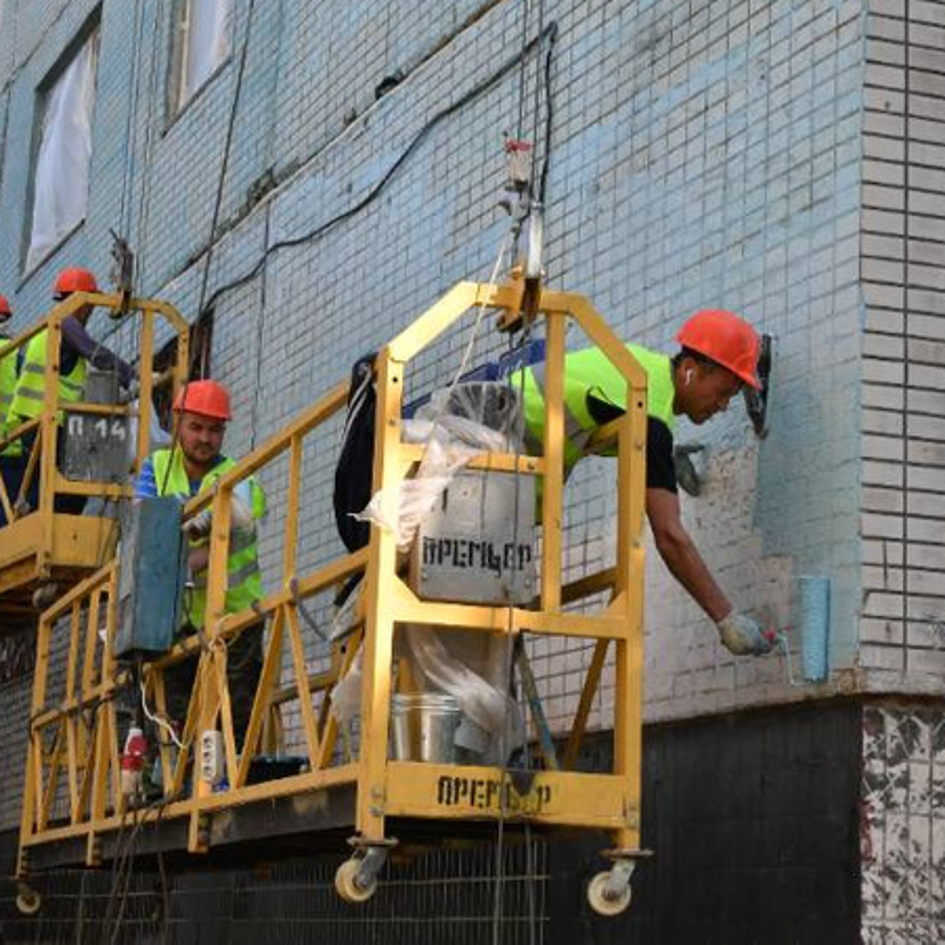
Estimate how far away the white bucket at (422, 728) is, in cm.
607.8
